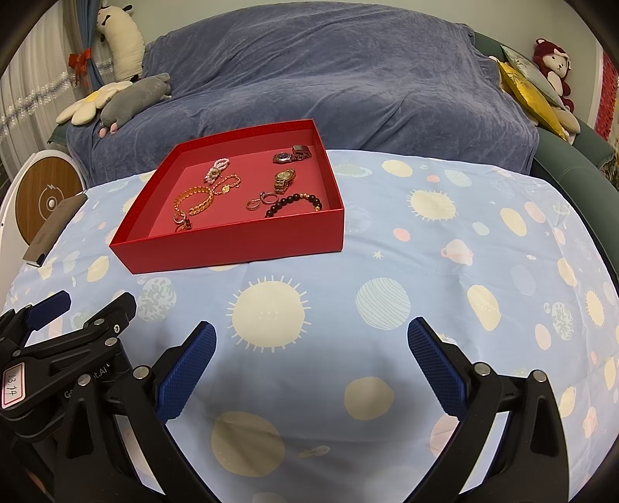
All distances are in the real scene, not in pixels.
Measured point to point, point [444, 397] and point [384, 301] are 5.0 in apart.
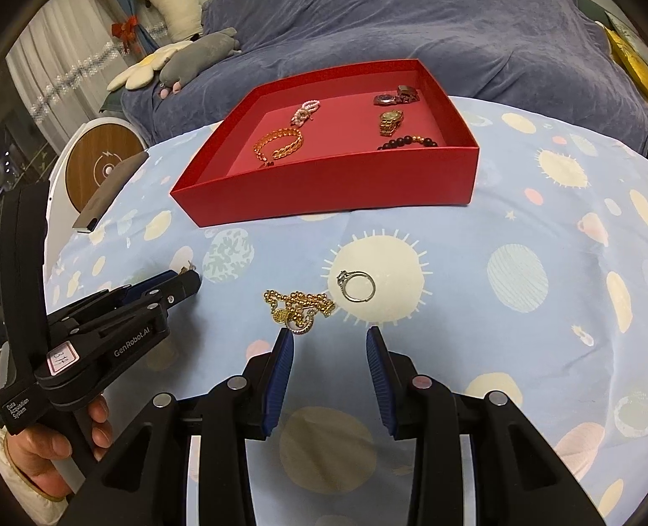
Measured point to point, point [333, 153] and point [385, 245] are 4.9 in apart.
